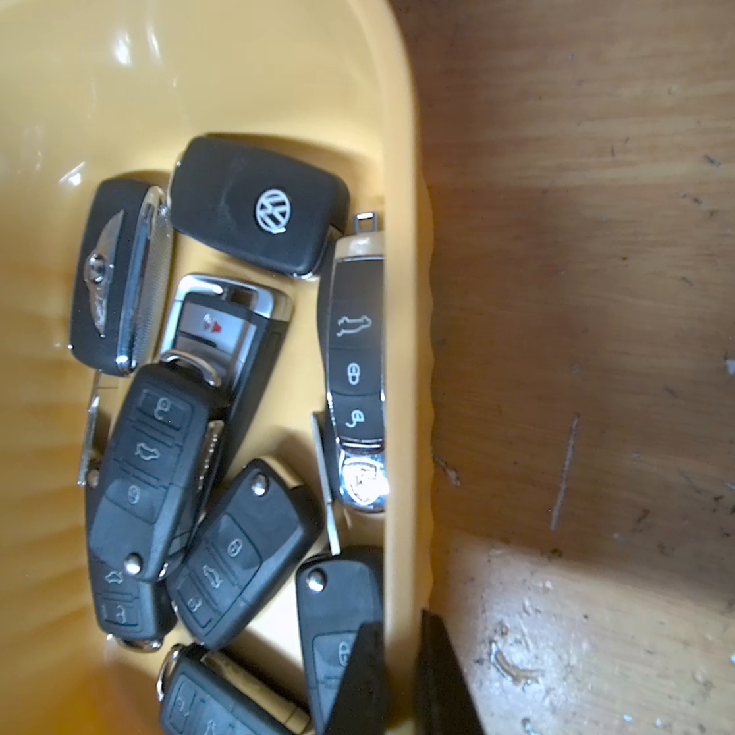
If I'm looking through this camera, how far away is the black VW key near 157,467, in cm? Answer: approx. 13.8 cm
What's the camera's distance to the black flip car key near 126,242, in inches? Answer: approx. 5.9 in
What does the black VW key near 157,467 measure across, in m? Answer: approx. 0.036 m
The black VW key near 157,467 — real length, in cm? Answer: approx. 6.9 cm
